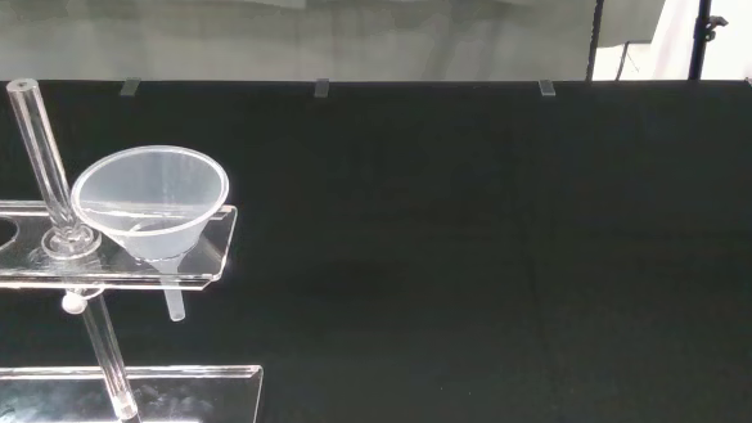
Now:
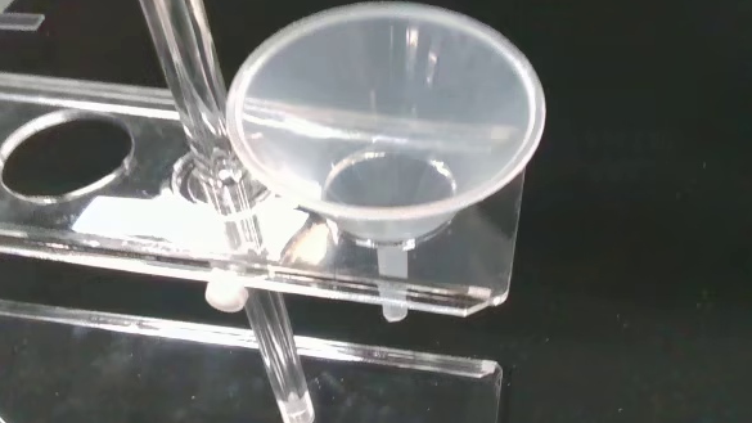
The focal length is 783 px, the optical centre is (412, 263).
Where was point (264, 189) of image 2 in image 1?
[92, 240]
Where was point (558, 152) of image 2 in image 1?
[305, 241]
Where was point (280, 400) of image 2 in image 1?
[113, 397]
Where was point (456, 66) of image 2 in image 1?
[190, 173]
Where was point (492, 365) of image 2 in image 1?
[257, 367]
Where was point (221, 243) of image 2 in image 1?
[69, 269]
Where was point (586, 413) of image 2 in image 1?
[316, 387]
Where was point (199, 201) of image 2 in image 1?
[57, 251]
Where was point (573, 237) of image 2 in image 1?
[313, 290]
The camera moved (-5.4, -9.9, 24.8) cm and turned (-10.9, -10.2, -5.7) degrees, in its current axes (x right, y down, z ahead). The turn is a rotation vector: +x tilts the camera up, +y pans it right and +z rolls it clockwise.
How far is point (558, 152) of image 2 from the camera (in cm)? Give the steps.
Same point in image 1: (305, 241)
Lens distortion: small
Without the rotation = (305, 241) rotated by (10.9, 10.2, 5.7) degrees = (455, 86)
Parallax in x = 455 - 558 = -103 px
Pixels from centre = 455 - 412 = 43 px
Depth = (focal length * move right - pixels from centre * move ahead) / parallax = (783 * (-5.4) - 43 * 24.8) / (-103) = (-4228.2 - 1066.4) / (-103) = -5294.6 / (-103) = 51.4 cm
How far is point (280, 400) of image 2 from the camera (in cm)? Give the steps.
Same point in image 1: (113, 397)
Lens distortion: small
Without the rotation = (113, 397) rotated by (10.9, 10.2, 5.7) degrees = (263, 222)
Parallax in y = 222 - 400 = -178 px
Pixels from centre = 222 - 263 = -41 px
Depth = (focal length * move down - pixels from centre * move ahead) / parallax = (783 * (-9.9) - (-41) * 24.8) / (-178) = (-7751.7 - (-1016.8)) / (-178) = -6734.9 / (-178) = 37.8 cm
